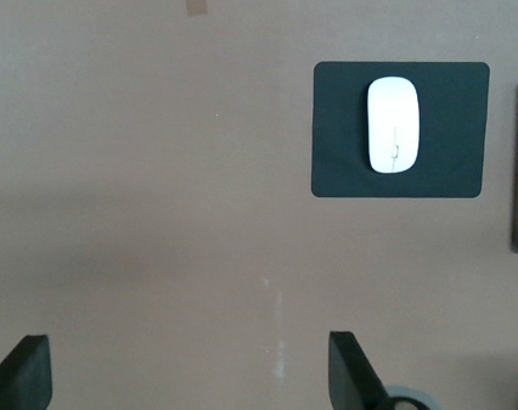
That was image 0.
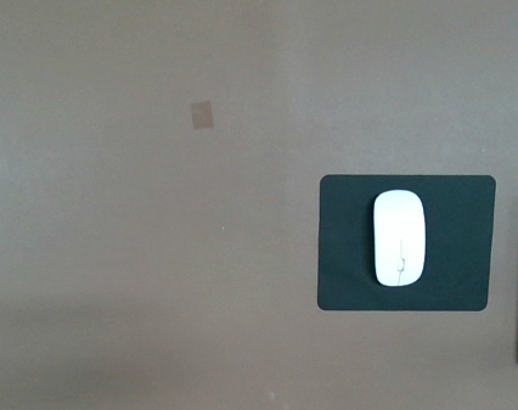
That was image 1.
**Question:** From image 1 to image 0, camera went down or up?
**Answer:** down

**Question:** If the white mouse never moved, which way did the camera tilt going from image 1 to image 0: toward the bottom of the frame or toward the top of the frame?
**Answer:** toward the bottom of the frame

